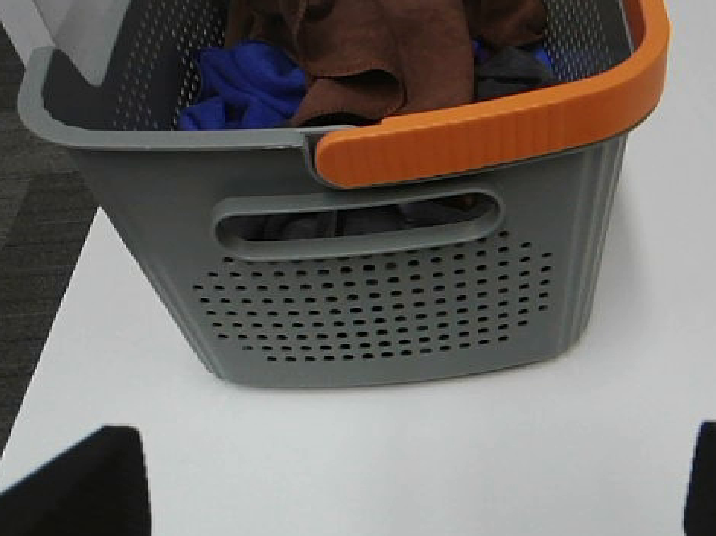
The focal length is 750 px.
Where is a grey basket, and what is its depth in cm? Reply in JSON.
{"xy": [489, 291], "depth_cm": 36.1}
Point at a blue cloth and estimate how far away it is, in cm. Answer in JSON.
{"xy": [253, 86], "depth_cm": 47.8}
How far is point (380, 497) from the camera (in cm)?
38.4
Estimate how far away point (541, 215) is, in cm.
32.4
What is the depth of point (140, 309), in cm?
48.1
